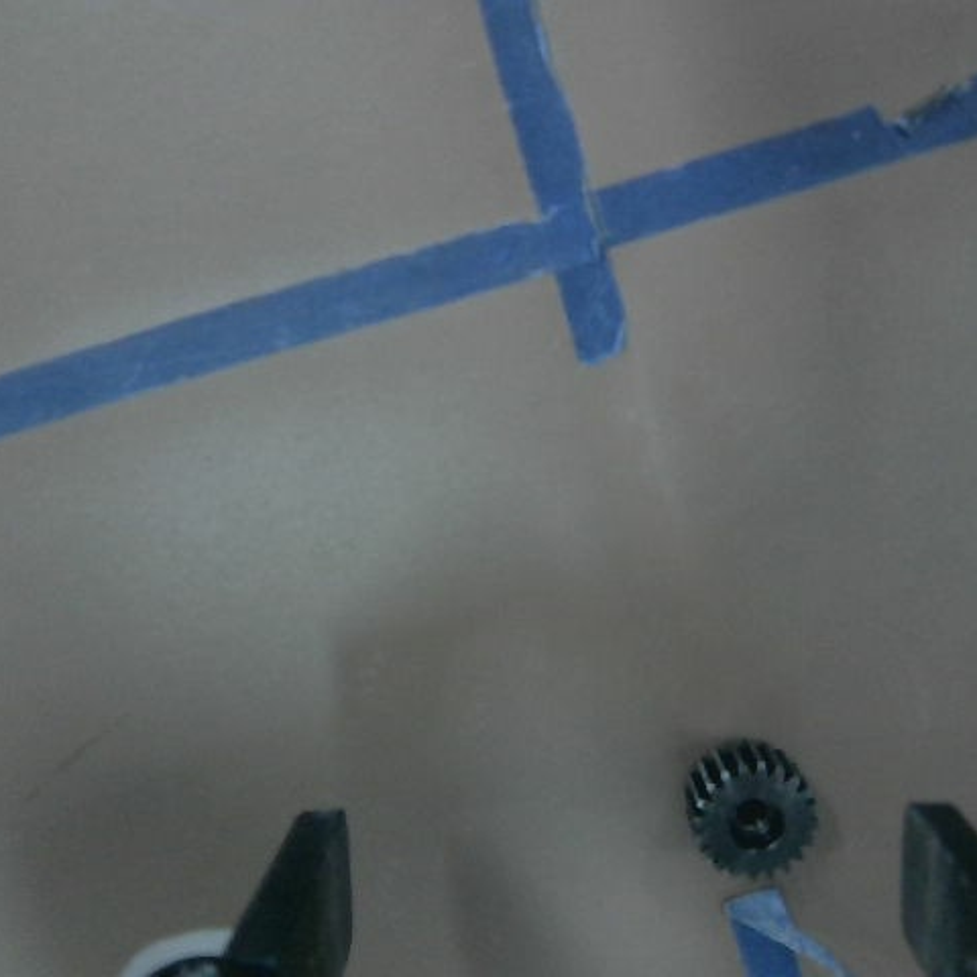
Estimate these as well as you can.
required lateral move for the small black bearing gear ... right
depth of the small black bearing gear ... 17 cm
